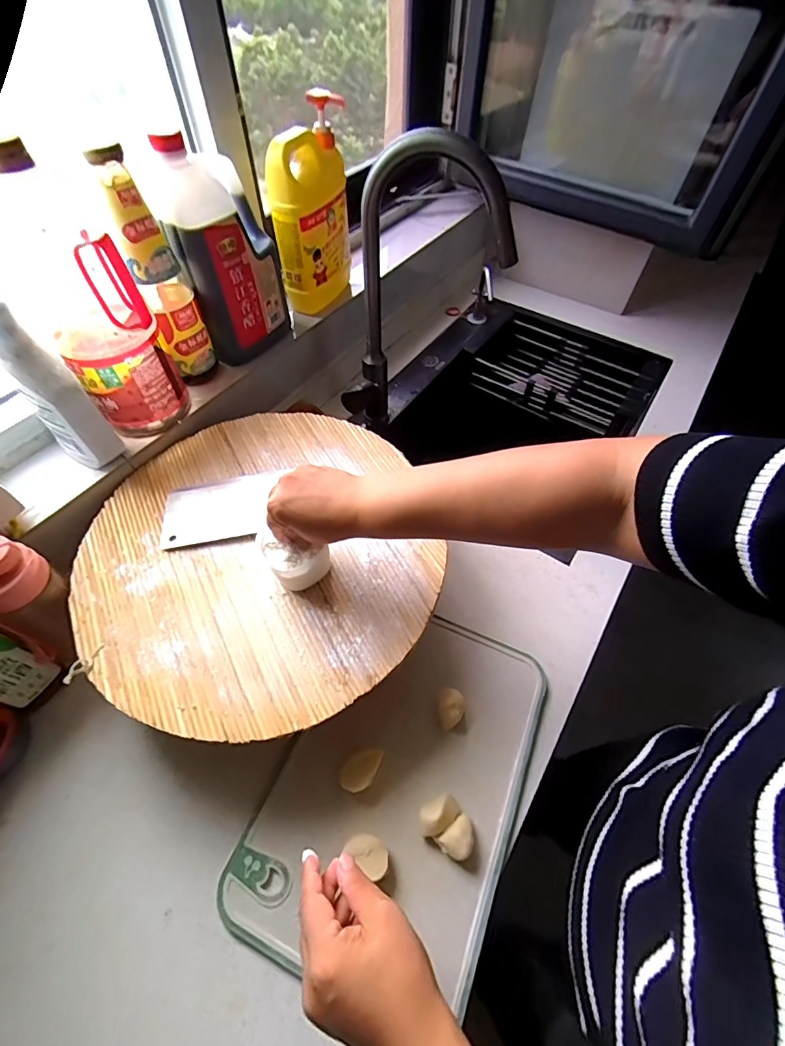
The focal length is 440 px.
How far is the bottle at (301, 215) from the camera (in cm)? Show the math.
Opposite edges: (306, 92), (314, 316)
Actual span ≈ 35.6 cm
Span in pixels = √((314 − 306)² + (316 − 92)²) = 224 px
Depth = focal length × actual span / span in pixels = 440 × 35.6 / 224 = 69.9 cm
